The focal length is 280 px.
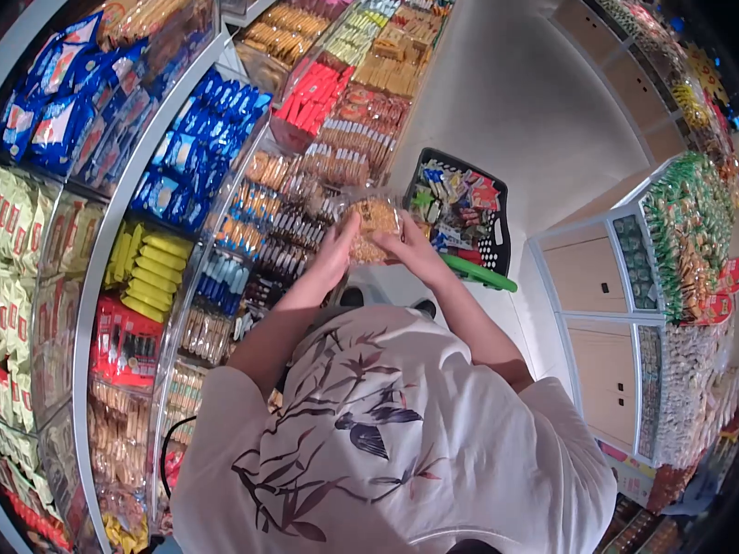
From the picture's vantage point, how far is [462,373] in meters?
0.261

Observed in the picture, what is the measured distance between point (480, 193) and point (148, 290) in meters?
1.069

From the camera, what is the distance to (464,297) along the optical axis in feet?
1.288

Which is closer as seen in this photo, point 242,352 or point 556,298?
point 242,352

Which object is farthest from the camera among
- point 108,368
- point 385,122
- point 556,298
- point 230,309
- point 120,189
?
point 556,298

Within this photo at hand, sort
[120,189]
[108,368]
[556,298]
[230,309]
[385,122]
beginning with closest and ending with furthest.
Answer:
[120,189] → [108,368] → [230,309] → [385,122] → [556,298]

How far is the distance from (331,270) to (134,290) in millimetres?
334

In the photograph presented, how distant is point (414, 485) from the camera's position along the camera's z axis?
15.2 cm

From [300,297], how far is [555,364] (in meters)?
1.864

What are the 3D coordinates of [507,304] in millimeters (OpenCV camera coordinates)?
(848, 167, 1588)

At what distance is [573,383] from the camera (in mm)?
1575

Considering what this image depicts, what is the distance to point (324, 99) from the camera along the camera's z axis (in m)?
0.677

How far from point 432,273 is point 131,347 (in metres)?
0.507

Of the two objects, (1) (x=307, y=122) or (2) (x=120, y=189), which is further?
(1) (x=307, y=122)

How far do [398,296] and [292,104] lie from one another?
3.432ft

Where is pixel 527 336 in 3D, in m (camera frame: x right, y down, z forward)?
(0.999, 0.370, 1.565)

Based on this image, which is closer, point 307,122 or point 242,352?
point 242,352

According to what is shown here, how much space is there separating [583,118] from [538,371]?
190.0 cm

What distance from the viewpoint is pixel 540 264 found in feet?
4.877

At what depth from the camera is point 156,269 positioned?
347 millimetres

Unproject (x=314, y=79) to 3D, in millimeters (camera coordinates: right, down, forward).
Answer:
(-152, -578, 672)

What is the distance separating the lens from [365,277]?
1.463 meters

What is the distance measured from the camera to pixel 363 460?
0.550 ft
